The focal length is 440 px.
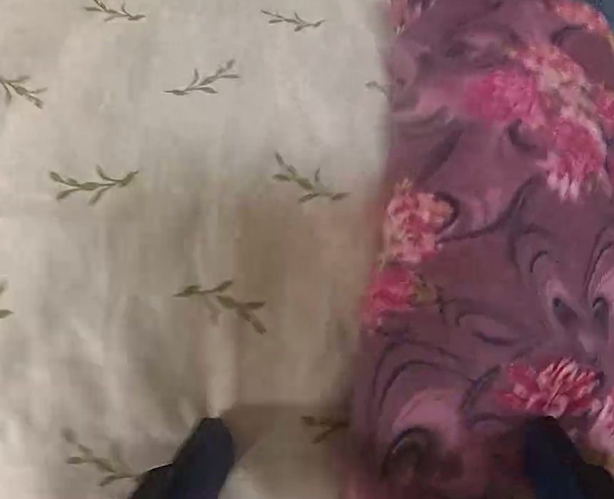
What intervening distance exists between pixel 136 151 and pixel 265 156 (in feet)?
0.135

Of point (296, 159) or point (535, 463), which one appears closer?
point (535, 463)

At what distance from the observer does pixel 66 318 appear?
10.3cm

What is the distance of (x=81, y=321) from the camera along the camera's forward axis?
0.342 feet

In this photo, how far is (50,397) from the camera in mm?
95

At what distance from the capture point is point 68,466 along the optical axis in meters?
0.092

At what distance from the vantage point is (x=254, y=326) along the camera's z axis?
0.123 meters

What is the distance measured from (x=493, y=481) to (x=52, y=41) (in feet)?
0.637

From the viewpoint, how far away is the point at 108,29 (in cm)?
13.1

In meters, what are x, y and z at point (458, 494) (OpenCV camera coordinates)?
(0.037, 0.061, 0.092)

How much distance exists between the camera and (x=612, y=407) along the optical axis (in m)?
0.102

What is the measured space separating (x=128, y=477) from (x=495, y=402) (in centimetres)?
9.7

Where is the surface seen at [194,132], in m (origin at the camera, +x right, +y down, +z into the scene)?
(-0.036, -0.037, 0.132)

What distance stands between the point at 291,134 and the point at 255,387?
0.082m

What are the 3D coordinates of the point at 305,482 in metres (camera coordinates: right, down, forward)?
(-0.002, 0.066, 0.113)

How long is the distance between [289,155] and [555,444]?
0.116m

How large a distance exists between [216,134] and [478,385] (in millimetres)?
106

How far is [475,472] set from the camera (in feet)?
0.302

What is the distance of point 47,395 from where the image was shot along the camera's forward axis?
9.5 centimetres
